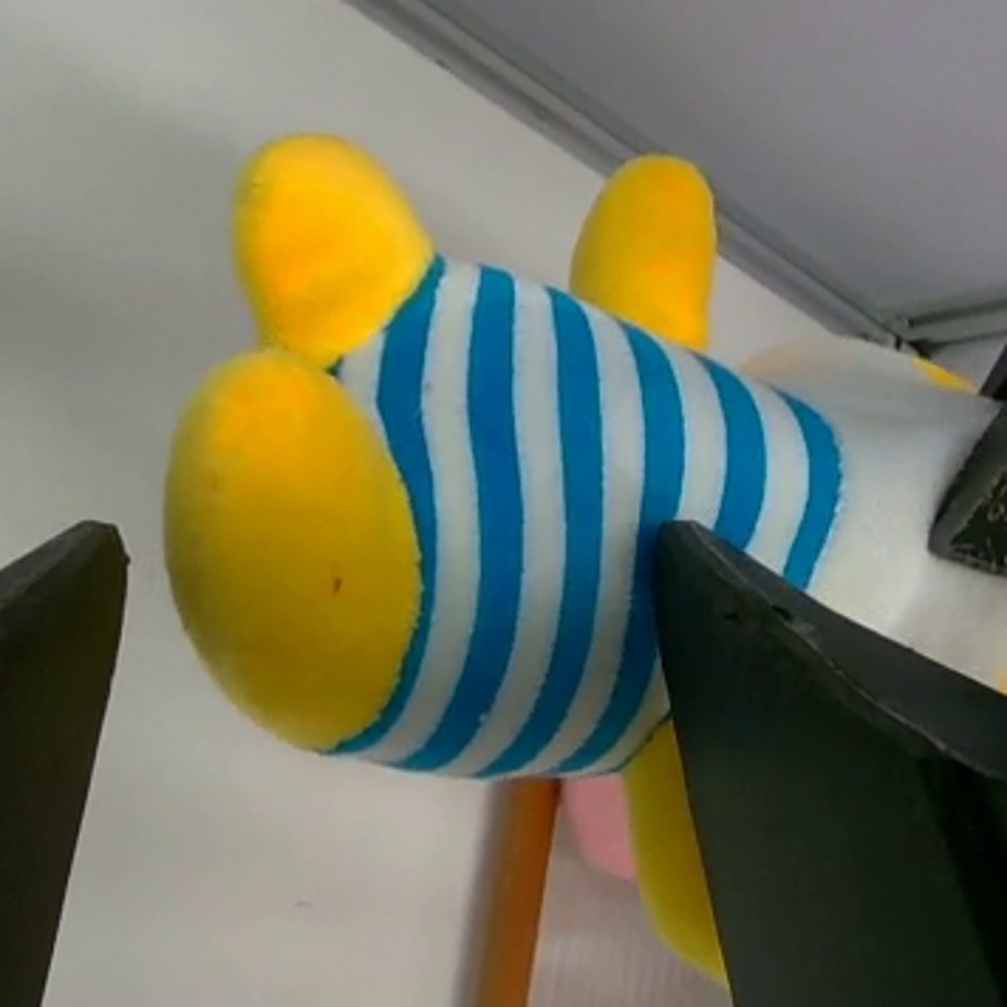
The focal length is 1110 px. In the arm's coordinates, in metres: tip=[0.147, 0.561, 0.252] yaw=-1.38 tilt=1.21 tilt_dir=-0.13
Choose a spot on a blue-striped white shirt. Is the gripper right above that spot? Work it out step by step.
Blue-striped white shirt: at (547, 428)
Going straight down, the gripper lands at: (385, 547)
Error right in the image ≈ 0.008 m
Error up in the image ≈ 0.014 m
Image right, in the arm's axes = (cos(yaw), sin(yaw)) = (cos(-1.38), sin(-1.38)) = (0.190, -0.982)
Image up, in the arm's axes = (-sin(yaw), cos(yaw)) = (0.982, 0.190)
Move = error right × image right + error up × image up = 0.008 × (0.190, -0.982) + 0.014 × (0.982, 0.190) = (0.015, -0.005) m
Goal = tip + move = (0.147, 0.561) + (0.015, -0.005) = (0.162, 0.556) m
Length of the move = √(0.015² + (-0.005)²) = 0.016 m
Lined up (within 0.02 m)? 0.016 < 0.02, so yes
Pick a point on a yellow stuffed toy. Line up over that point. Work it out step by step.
Yellow stuffed toy: at (422, 493)
Going straight down, the gripper lands at: (385, 547)
Error right in the image ≈ -0.008 m (measured parallel to the ground, though from here the point appears right of the landing spot)
Error up in the image ≈ 0.005 m
Image right, in the arm's axes = (cos(yaw), sin(yaw)) = (cos(-1.38), sin(-1.38)) = (0.190, -0.982)
Image up, in the arm's axes = (-sin(yaw), cos(yaw)) = (0.982, 0.190)
Move = error right × image right + error up × image up = -0.008 × (0.190, -0.982) + 0.005 × (0.982, 0.190) = (0.003, 0.009) m
Goal = tip + move = (0.147, 0.561) + (0.003, 0.009) = (0.150, 0.570) m
Length of the move = √(0.003² + 0.009²) = 0.009 m
Lined up before the move (within 0.02 m)? 0.009 < 0.02, so yes
